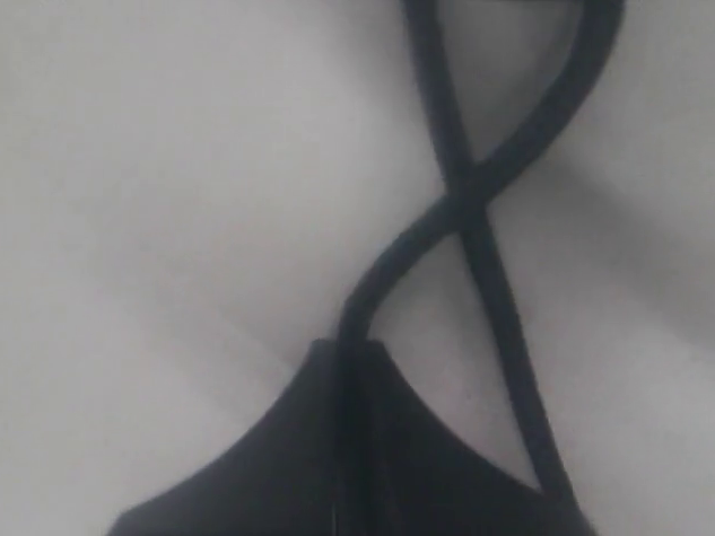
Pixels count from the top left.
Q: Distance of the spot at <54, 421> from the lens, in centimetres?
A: 17.2 centimetres
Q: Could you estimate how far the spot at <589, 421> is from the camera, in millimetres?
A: 124 millimetres
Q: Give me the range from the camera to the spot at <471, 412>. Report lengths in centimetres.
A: 13.0 centimetres
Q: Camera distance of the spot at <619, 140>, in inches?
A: 4.1 inches
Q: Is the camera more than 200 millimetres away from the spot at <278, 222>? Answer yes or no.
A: No
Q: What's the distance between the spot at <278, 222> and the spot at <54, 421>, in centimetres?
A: 10.1 centimetres
